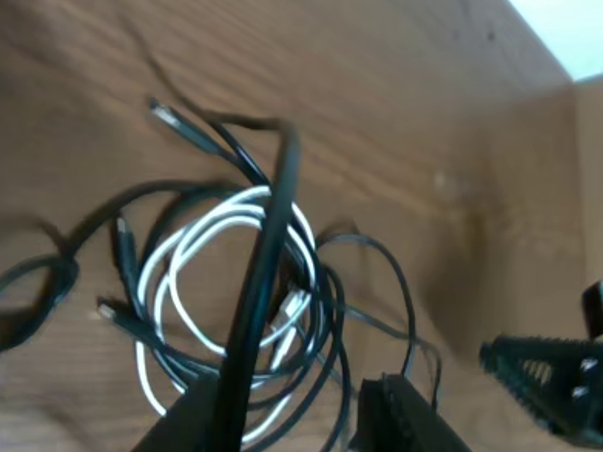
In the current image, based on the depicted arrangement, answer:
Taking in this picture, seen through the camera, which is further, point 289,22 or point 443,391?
point 443,391

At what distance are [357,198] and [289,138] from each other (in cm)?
8.6

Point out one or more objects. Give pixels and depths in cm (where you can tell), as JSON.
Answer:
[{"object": "black cable", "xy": [261, 275]}, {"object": "white coil", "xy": [182, 264], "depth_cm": 27.1}]

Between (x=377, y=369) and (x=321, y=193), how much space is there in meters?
0.145

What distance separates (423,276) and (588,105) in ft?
2.171

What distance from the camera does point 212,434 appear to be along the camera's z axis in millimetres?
74

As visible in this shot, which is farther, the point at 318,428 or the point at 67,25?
the point at 318,428

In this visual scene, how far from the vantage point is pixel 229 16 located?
0.312 m

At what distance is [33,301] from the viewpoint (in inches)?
8.45

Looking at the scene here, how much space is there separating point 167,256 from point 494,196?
0.448 meters

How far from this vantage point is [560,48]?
2.685 ft

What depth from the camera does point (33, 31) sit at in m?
0.225

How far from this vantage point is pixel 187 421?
7.3 cm

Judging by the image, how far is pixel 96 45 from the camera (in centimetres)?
24.7

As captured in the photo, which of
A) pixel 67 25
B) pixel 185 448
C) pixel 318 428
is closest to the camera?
pixel 185 448

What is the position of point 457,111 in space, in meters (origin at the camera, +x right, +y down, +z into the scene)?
(0.169, -0.124, 0.540)

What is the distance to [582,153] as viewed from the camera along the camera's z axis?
2.938ft

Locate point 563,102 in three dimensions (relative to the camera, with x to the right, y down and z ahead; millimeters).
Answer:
(454, -214, 857)
